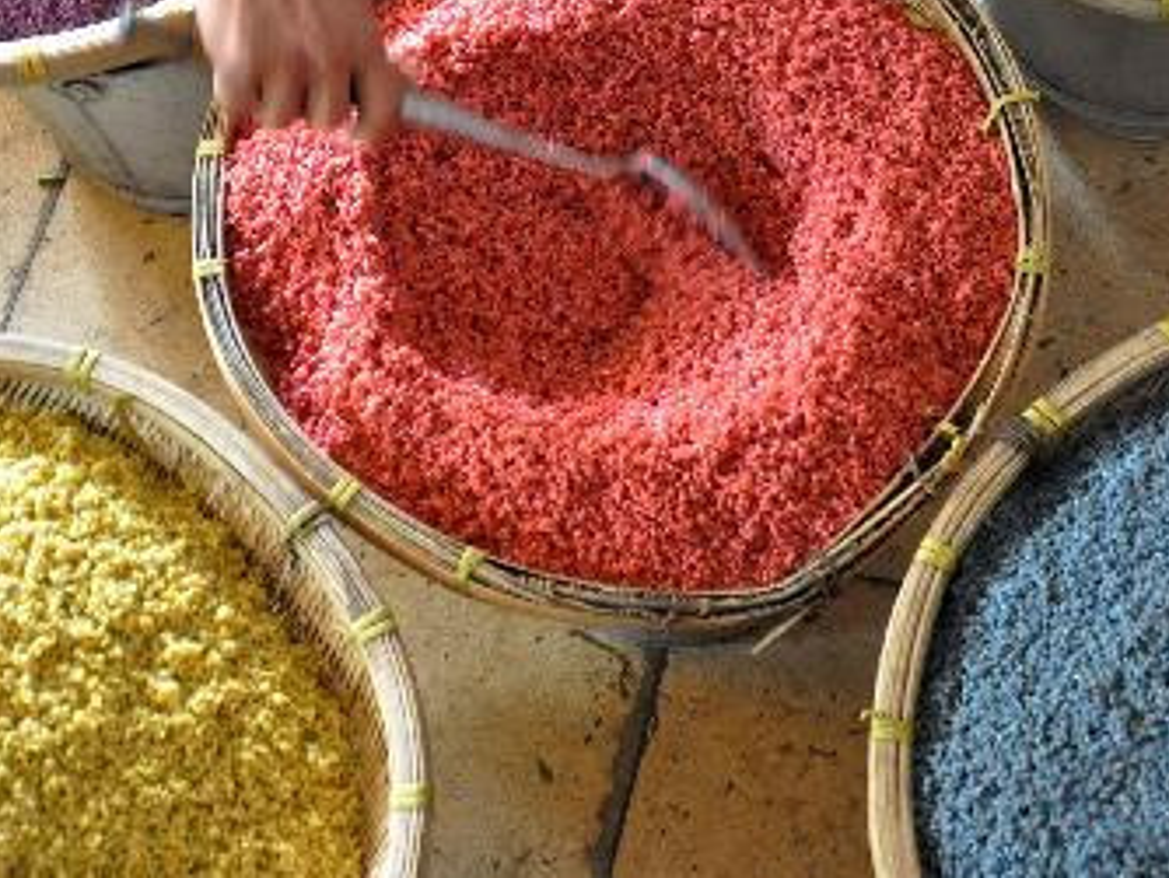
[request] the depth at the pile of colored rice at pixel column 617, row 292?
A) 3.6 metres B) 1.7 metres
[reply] B
